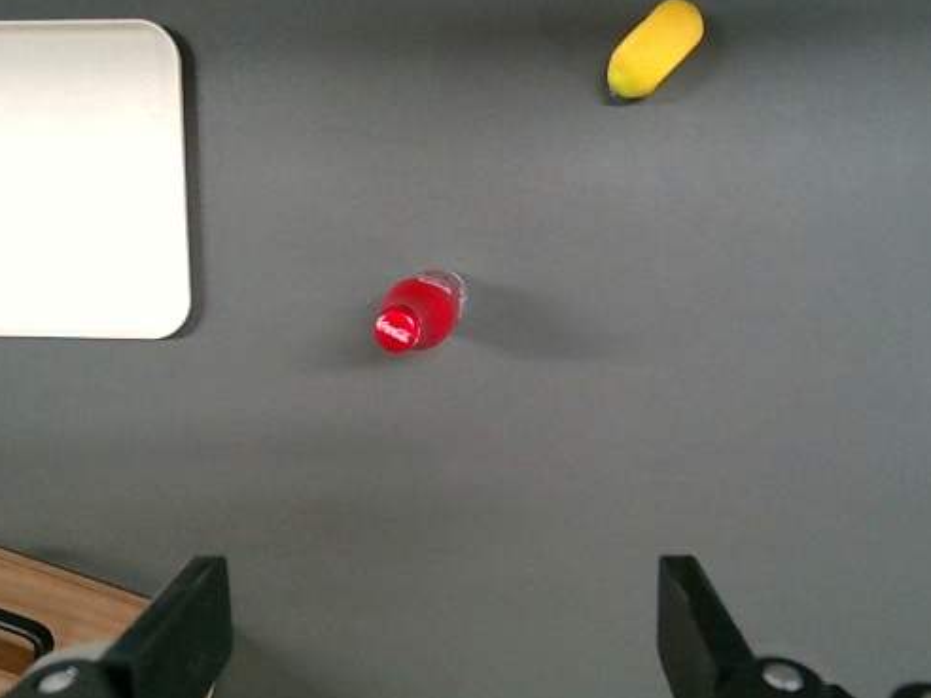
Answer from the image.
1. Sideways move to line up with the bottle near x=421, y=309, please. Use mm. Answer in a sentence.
Compared with the fingertips, the bottle near x=421, y=309 sits off to the side by 31 mm to the left.
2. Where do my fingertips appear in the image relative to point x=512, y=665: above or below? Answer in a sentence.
In the image, the fingertips are above point x=512, y=665.
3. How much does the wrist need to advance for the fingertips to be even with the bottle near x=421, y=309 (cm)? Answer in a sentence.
Depth-wise, along the approach, the bottle near x=421, y=309 lies in front of the fingers by 31.6 cm.
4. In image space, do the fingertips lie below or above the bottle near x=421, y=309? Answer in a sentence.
The fingertips appear below the bottle near x=421, y=309 in the picture.
